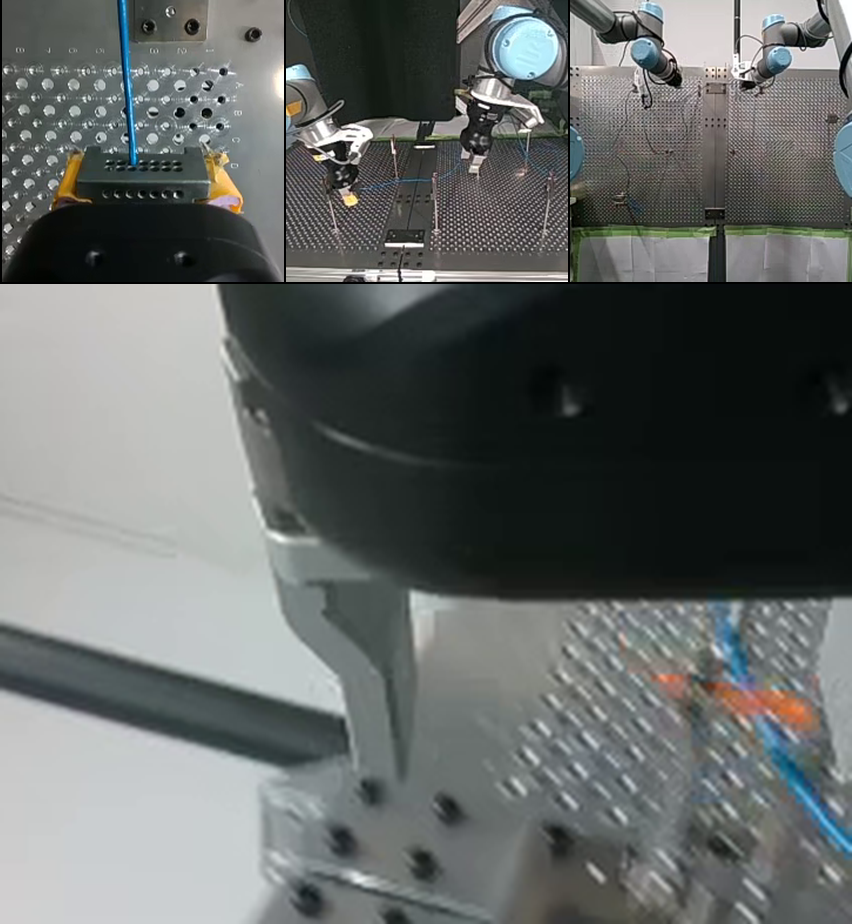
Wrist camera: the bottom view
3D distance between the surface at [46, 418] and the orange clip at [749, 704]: 1.5 m.
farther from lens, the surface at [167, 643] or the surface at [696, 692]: The surface at [167, 643].
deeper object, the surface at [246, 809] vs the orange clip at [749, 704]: The surface at [246, 809].
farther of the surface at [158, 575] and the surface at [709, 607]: The surface at [158, 575].
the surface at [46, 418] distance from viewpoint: 1.8 m.
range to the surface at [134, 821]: 1.4 m.
